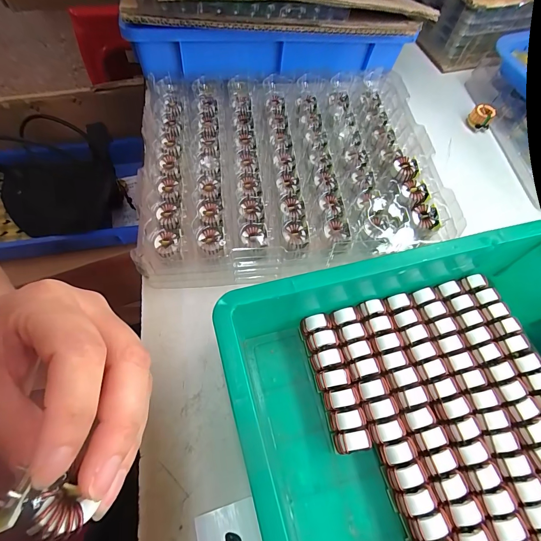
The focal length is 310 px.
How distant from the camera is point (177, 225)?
29.9 cm

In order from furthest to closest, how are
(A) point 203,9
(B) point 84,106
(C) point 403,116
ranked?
(B) point 84,106
(C) point 403,116
(A) point 203,9

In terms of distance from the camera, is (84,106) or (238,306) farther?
(84,106)

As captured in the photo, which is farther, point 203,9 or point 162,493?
point 203,9

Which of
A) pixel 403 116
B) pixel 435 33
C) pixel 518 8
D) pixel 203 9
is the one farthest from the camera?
pixel 435 33

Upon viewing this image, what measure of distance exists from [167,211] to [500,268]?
1.077ft

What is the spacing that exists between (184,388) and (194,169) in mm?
217

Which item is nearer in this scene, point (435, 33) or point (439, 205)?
point (439, 205)

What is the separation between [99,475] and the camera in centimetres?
10.2

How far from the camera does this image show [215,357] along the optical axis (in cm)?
27.5

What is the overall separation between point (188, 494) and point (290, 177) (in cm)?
29.5

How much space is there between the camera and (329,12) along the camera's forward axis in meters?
0.364

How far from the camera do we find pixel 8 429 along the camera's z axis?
0.377 feet

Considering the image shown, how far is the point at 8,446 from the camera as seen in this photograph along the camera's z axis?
0.369 ft

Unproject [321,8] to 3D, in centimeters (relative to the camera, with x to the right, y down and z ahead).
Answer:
(5.9, -30.4, 36.0)

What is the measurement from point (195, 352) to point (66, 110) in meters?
0.600

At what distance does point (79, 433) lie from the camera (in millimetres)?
100

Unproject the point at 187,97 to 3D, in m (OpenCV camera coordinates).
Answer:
(-0.100, -0.208, 0.374)

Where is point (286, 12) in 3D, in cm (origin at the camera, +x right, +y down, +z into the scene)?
(1.9, -29.4, 35.5)

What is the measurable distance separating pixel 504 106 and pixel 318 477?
1.671 ft

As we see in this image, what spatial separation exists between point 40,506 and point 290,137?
35.7cm

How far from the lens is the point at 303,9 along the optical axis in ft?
1.175

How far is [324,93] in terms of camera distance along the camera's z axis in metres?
0.392
